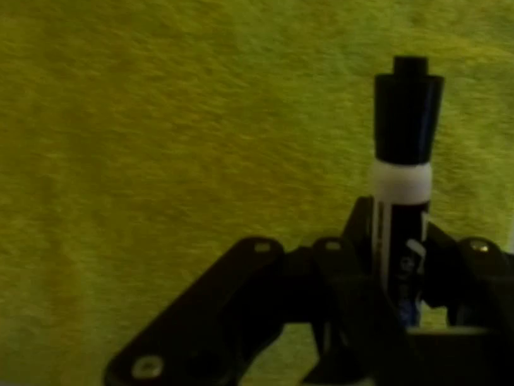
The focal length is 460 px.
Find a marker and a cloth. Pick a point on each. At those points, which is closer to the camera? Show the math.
Marker: at (409, 88), depth ≈ 11.3 cm
Cloth: at (134, 69), depth ≈ 17.2 cm
Depths: 11.3 < 17.2
Closer to the camera: marker
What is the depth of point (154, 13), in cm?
16.8
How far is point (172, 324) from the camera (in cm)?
9.5
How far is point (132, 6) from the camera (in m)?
0.168
